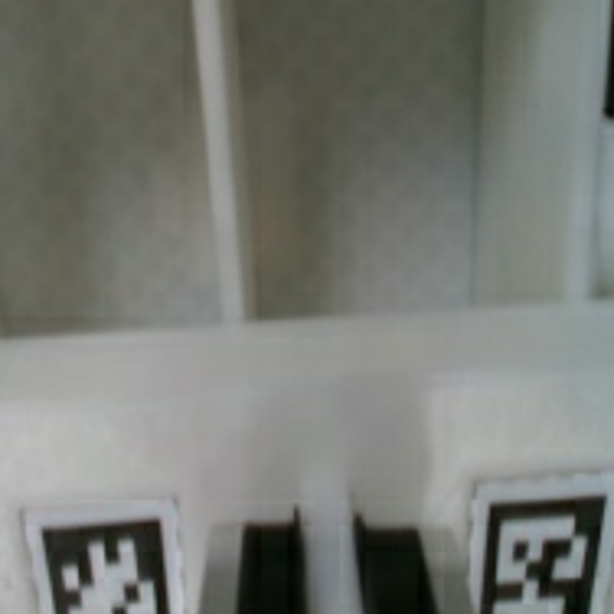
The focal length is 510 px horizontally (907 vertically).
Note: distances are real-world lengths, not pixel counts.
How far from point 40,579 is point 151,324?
0.064 m

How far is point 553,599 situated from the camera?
7.8cm

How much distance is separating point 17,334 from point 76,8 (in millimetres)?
51

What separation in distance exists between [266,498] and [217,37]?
0.134 feet

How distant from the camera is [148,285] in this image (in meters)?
0.131

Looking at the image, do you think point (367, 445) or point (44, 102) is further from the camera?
point (44, 102)

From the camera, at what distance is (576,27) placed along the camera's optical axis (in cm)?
8.5

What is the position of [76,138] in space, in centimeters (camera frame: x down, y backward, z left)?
(-2.3, -12.2, 5.5)

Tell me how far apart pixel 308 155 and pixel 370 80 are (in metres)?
0.018

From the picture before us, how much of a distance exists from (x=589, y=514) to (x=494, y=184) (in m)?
0.056

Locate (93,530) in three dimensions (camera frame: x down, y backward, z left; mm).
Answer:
(18, -72, 30)

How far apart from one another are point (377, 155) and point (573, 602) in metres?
0.071

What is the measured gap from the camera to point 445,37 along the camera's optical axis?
0.403ft

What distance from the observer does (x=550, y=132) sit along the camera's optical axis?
3.71 inches

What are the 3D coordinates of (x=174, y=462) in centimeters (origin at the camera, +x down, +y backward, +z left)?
(1.2, -7.0, 1.8)

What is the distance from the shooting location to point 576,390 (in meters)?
0.070

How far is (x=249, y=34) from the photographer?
119 millimetres

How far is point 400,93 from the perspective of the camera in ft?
0.410

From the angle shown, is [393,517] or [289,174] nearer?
[393,517]

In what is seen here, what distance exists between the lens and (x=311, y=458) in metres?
0.071
